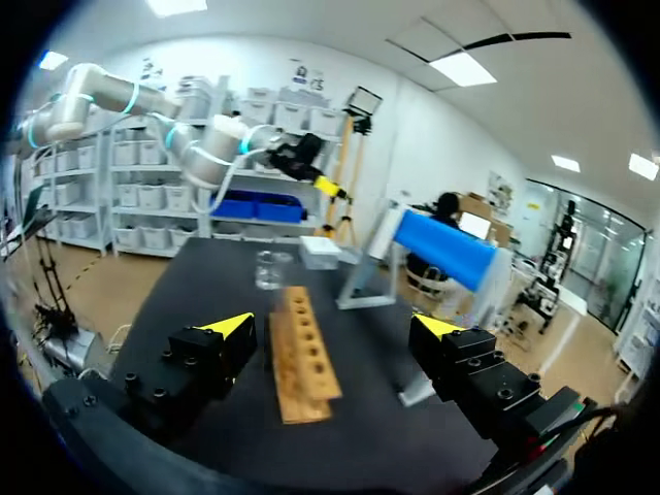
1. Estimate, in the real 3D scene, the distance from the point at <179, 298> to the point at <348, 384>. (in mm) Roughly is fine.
403 mm
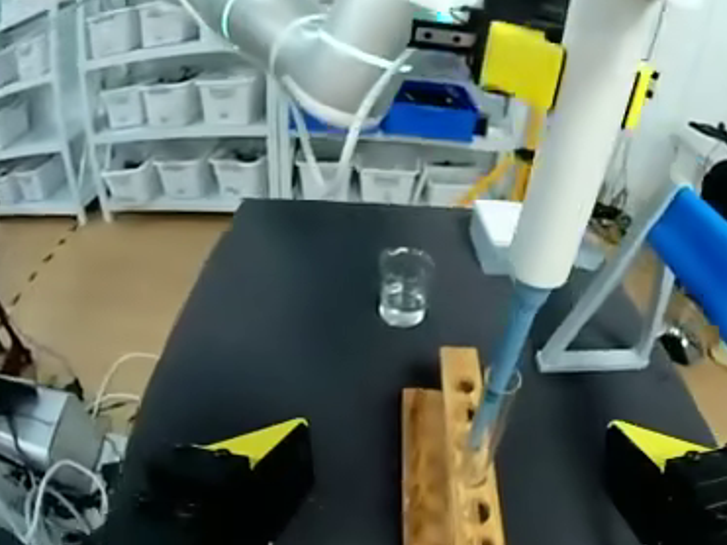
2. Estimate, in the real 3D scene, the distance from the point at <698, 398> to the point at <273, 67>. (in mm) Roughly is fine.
1850 mm
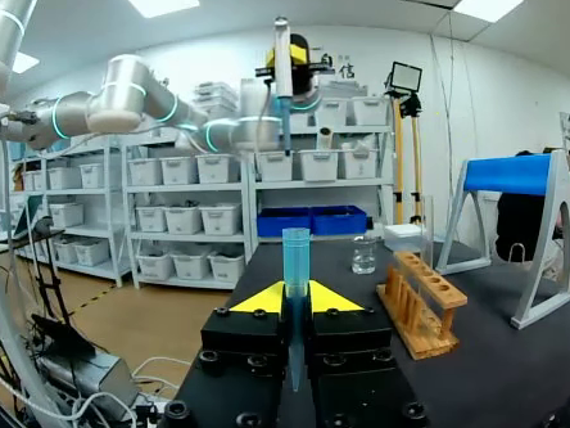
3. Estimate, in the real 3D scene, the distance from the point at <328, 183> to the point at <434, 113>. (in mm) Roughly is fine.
1539 mm
